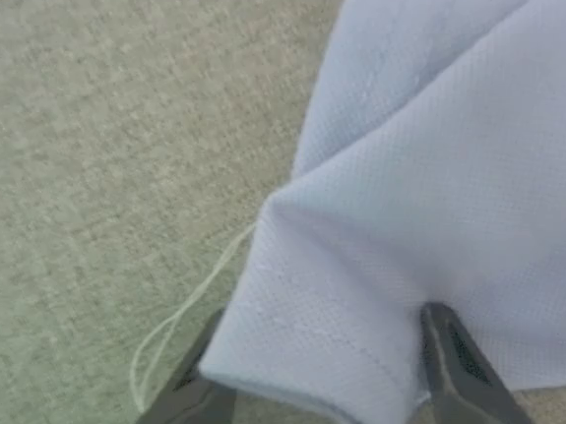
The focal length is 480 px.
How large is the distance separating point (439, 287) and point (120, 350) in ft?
0.201

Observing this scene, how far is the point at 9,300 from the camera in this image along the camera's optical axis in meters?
0.096

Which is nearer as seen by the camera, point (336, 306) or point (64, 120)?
point (336, 306)

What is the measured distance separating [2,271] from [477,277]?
0.295 ft

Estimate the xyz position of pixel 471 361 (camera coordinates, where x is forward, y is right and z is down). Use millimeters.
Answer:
(79, 33, 26)

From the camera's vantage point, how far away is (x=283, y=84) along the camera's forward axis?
0.103m

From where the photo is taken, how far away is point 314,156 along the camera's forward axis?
9.6 centimetres

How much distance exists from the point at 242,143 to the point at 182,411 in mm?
52

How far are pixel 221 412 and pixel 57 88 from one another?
72mm

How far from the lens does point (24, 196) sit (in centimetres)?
10.1

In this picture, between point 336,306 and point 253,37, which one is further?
point 253,37

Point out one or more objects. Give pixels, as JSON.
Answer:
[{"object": "sleeve cuff", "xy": [317, 361]}]

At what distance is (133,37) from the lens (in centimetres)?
10.8

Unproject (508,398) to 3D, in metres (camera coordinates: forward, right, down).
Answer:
(0.070, 0.036, 0.030)

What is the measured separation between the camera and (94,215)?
0.324 feet

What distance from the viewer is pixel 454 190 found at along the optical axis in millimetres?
90

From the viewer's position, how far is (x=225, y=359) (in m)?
0.077
